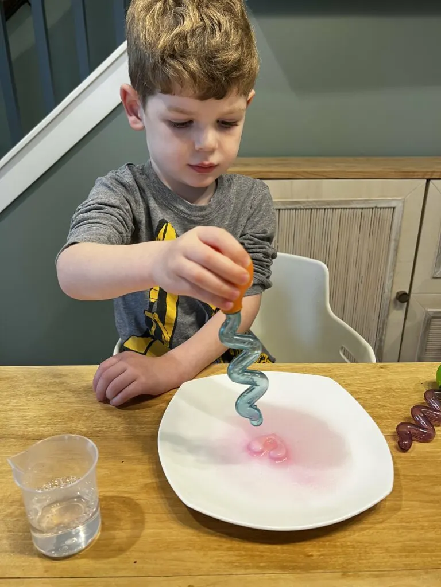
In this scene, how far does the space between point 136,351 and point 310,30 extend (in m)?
1.27

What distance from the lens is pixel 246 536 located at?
506 millimetres

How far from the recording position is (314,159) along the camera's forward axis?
1.69 meters

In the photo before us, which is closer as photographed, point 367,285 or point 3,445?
point 3,445

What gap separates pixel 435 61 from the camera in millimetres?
1668

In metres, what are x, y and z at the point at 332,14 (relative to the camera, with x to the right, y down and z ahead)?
(0.37, -0.92, 1.61)

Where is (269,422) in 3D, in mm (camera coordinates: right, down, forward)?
(67, 175, 664)

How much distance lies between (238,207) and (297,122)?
820 millimetres

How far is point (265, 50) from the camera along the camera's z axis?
1.65 meters

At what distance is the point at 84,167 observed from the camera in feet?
5.76

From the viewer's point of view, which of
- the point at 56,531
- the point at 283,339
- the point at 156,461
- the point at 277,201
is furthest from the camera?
the point at 277,201

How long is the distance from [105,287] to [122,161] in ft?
4.00

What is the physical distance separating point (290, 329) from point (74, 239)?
2.32 ft

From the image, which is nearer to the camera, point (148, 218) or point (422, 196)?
point (148, 218)

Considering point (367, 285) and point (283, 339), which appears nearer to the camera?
point (283, 339)

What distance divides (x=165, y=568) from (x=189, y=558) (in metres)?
0.03

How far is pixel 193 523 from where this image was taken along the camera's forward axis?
521 mm

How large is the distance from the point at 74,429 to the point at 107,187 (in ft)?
1.58

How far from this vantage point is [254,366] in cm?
82

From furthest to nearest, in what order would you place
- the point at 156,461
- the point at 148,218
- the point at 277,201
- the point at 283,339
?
the point at 277,201 > the point at 283,339 > the point at 148,218 > the point at 156,461

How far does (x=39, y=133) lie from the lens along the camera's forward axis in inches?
66.2

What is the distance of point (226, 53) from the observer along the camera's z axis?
767 mm

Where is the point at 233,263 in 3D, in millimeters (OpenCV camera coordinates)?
(13, -30, 491)
